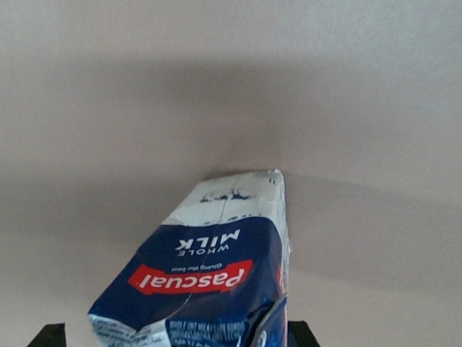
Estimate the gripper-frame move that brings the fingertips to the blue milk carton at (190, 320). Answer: 0.3 inches right, 0.7 inches up and 1.1 inches back
